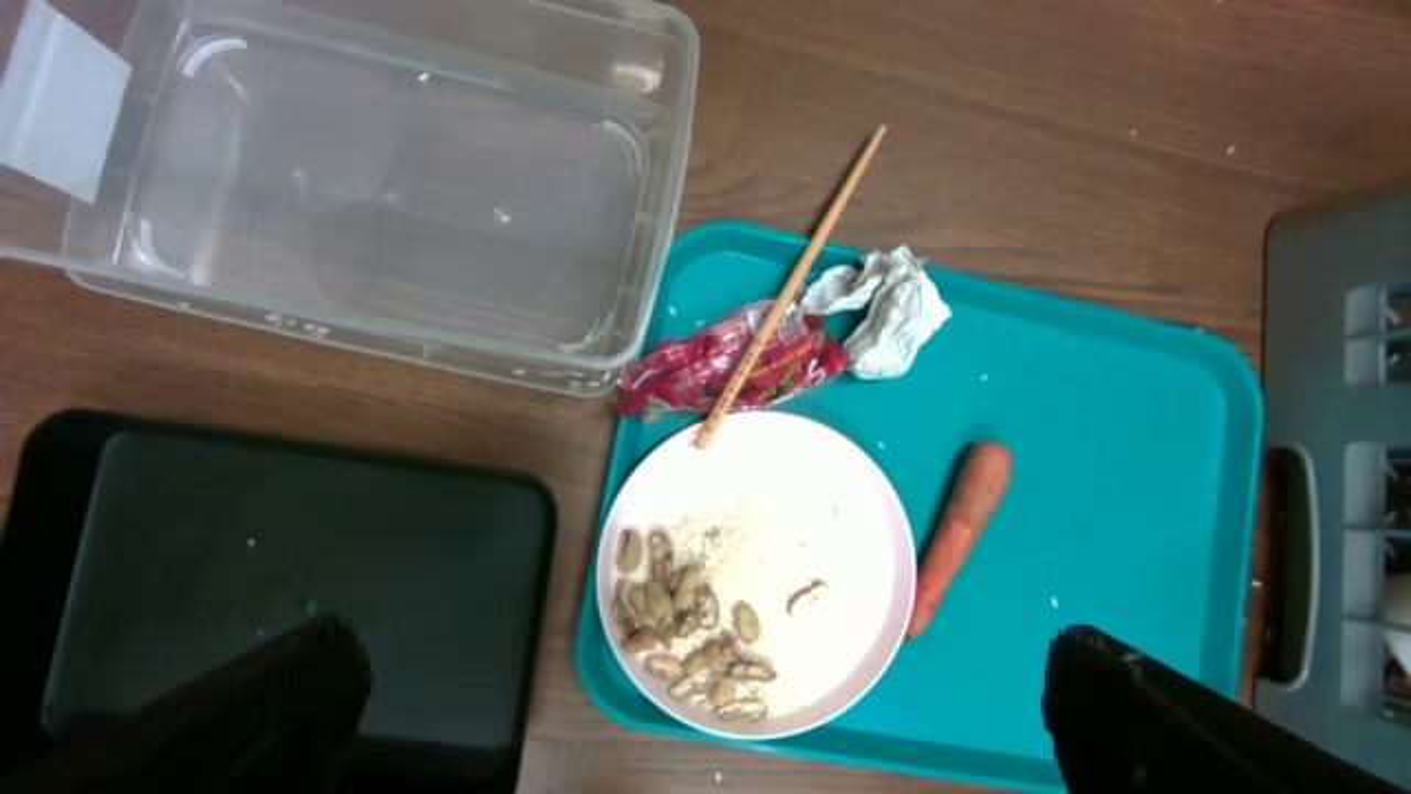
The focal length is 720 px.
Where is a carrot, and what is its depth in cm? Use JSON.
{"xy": [982, 484], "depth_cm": 42.8}
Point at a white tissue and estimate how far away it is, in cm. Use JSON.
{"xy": [909, 312], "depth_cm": 40.1}
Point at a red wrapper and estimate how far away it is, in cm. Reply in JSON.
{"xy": [673, 382], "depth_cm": 41.1}
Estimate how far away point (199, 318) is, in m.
0.409
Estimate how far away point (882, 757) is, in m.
0.423
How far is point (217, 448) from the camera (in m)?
0.402
